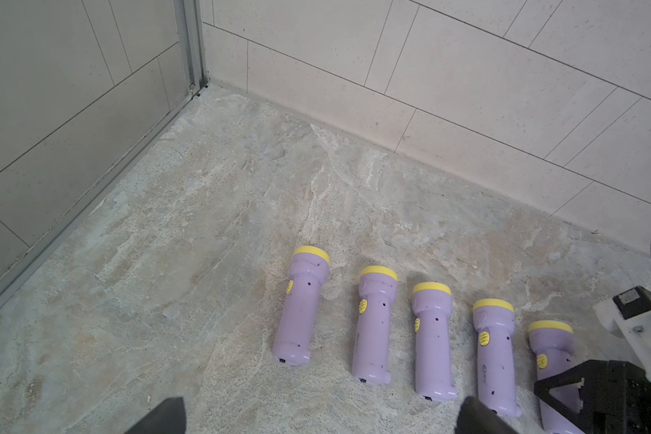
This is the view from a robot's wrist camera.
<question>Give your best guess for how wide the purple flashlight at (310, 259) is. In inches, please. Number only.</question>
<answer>1.3</answer>
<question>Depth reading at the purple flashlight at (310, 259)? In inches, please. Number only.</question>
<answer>12.6</answer>
